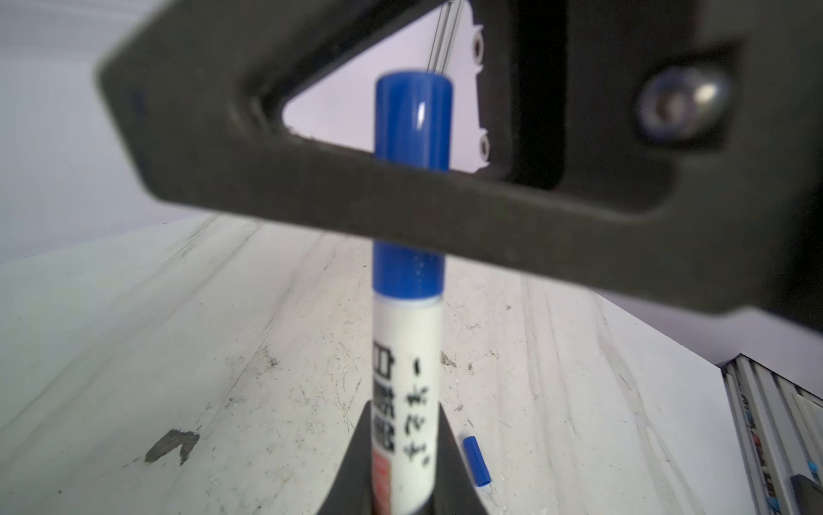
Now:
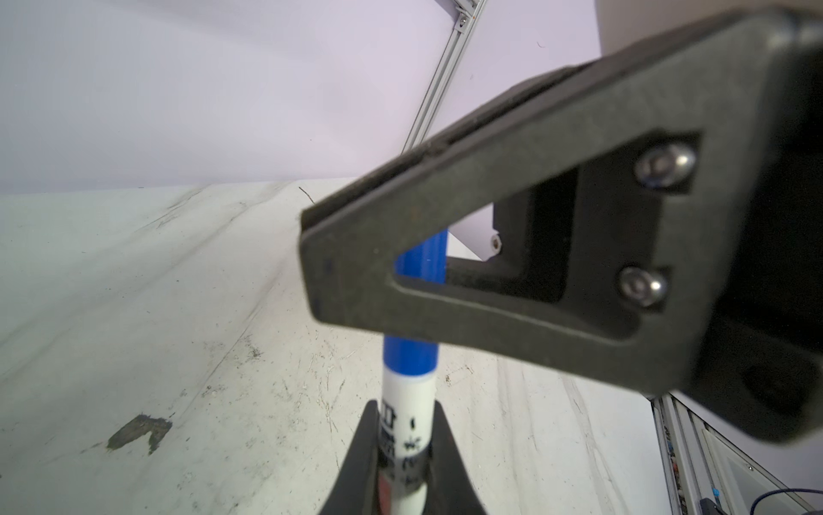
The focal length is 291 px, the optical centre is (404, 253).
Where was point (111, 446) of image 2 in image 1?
[148, 459]
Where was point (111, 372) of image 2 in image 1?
[146, 394]
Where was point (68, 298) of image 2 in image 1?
[108, 332]
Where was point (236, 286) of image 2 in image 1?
[253, 301]
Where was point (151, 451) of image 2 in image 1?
[182, 462]
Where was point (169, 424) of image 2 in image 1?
[196, 436]
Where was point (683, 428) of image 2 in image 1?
[765, 395]
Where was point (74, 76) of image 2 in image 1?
[88, 135]
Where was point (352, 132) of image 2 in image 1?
[355, 132]
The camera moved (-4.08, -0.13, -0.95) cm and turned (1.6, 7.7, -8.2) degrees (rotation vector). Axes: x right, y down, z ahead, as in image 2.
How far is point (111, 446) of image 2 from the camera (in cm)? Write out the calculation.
Match in image 1: (148, 459)
Lens distortion: small, but non-square pixels can throw off triangulation
Estimated depth ≈ 19.0 cm
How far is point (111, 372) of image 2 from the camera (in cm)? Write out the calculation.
Match in image 1: (146, 394)
Lens distortion: small, but non-square pixels can throw off triangulation
Estimated depth ≈ 21.7 cm
